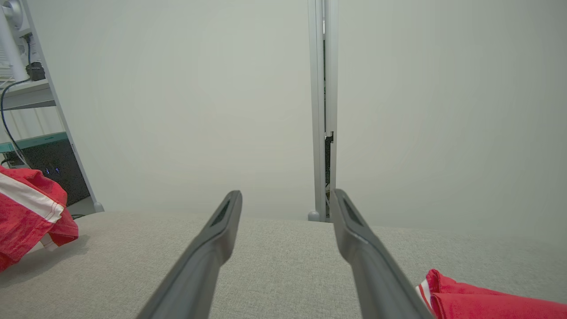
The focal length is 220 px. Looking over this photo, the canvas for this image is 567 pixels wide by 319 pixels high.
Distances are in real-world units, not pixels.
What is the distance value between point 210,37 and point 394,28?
0.483 metres

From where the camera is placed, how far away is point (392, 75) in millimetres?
567

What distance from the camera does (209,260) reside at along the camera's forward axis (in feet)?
0.228

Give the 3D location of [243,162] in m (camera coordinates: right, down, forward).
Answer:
(-0.133, 0.011, 0.726)

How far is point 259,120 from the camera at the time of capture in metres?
0.675

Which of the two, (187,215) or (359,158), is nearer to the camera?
(187,215)

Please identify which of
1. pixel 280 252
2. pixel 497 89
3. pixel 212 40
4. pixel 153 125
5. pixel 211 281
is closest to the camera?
pixel 211 281

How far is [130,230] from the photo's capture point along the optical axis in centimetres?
44.0

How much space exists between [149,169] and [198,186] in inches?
8.12

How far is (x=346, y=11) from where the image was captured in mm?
558

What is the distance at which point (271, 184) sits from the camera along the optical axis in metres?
0.724

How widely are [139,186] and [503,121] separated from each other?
3.862 ft

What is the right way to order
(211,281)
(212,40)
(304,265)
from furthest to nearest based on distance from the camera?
(212,40), (304,265), (211,281)

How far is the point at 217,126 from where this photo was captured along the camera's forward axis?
712mm

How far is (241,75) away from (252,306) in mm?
590

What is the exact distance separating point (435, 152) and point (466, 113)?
114 millimetres

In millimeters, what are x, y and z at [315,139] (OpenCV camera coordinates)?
(93, -58, 656)

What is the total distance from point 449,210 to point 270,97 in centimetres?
61.0

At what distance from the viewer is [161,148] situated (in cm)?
78.4

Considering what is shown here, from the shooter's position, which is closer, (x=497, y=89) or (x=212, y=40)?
(x=497, y=89)

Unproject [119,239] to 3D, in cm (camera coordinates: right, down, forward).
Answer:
(-31.4, 15.2, 40.3)

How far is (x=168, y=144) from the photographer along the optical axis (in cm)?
77.4

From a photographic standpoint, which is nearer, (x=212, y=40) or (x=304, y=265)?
(x=304, y=265)
